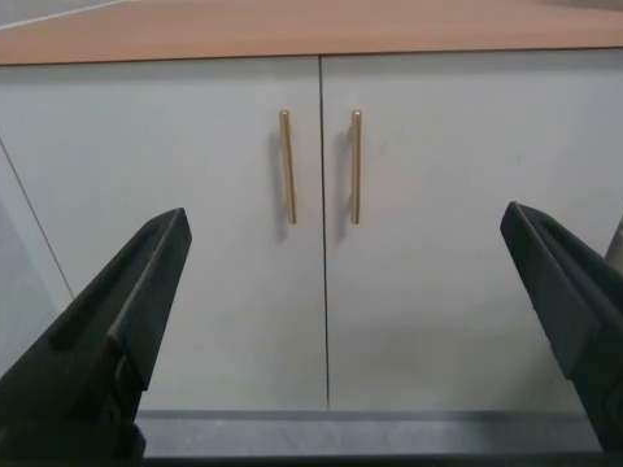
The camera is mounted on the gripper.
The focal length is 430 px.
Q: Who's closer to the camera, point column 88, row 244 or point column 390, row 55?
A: Point column 390, row 55
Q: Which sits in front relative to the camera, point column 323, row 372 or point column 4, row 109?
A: Point column 4, row 109
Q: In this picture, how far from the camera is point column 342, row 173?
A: 534 mm
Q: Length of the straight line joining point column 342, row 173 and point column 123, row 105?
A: 269 mm
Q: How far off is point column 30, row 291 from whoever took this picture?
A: 624 mm
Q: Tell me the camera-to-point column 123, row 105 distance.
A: 492 mm
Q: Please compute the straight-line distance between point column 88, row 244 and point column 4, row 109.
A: 200 mm
